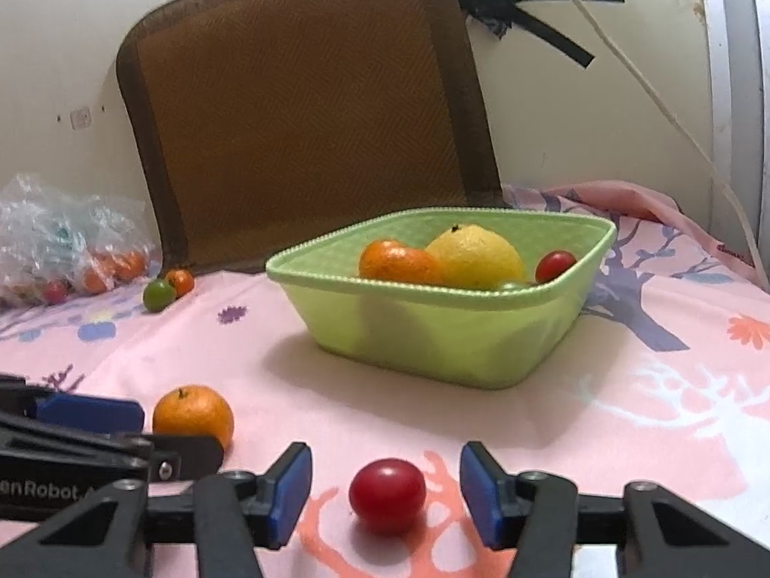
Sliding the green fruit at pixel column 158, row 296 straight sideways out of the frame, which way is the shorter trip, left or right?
left
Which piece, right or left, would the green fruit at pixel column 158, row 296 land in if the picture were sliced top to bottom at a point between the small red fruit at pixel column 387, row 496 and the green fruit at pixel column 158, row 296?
left
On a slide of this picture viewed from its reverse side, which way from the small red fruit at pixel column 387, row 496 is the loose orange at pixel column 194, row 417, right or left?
right
